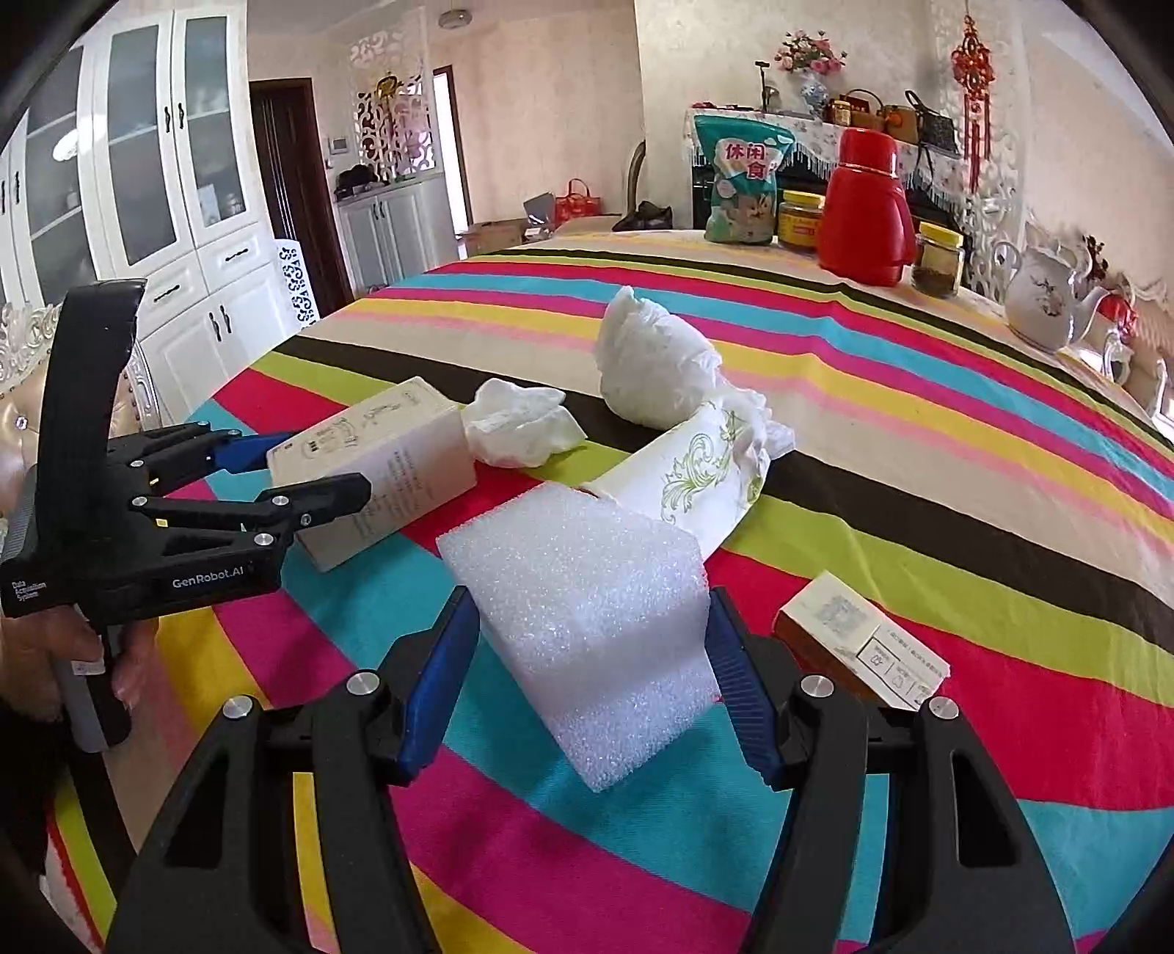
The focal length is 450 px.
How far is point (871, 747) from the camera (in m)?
0.060
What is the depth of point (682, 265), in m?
0.549
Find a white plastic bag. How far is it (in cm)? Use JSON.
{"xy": [654, 368], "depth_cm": 24.1}
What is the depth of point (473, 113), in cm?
299.9
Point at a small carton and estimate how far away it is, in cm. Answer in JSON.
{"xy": [859, 646], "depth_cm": 13.3}
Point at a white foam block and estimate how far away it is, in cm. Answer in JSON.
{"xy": [588, 624], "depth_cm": 10.5}
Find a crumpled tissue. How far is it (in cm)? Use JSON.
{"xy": [522, 434], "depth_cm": 23.5}
